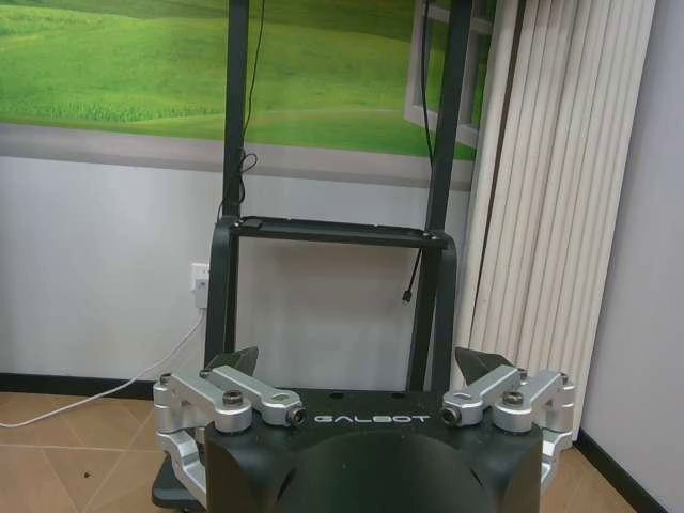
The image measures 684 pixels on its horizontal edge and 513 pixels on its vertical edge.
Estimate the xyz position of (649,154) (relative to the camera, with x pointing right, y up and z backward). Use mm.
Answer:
(758, 256, -1006)

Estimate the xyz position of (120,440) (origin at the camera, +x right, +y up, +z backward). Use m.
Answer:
(-0.555, -0.465, -1.069)

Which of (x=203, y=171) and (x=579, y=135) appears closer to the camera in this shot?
(x=579, y=135)

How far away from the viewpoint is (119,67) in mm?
1070

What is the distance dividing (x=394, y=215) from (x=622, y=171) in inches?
22.68

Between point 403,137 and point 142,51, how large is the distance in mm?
711

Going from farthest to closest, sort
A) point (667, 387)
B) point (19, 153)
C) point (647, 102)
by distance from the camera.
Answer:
point (19, 153)
point (647, 102)
point (667, 387)

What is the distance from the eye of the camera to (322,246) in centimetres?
119.1

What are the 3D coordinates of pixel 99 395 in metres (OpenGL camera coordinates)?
(-0.698, -0.401, -1.228)

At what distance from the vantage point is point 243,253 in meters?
1.19

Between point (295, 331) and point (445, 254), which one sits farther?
point (295, 331)

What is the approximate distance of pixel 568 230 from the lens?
1.06 meters

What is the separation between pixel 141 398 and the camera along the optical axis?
49.37 inches

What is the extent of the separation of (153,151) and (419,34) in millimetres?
766

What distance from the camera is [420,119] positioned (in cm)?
113.2

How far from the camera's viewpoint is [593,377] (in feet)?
3.81

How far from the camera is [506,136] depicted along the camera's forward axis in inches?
39.76

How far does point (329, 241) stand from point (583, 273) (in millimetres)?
686

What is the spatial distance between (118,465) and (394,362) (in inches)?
30.39

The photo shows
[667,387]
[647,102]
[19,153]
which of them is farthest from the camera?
[19,153]

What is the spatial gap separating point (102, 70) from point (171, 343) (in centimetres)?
76.3

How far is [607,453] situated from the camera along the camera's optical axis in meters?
1.09

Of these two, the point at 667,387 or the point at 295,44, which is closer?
the point at 667,387
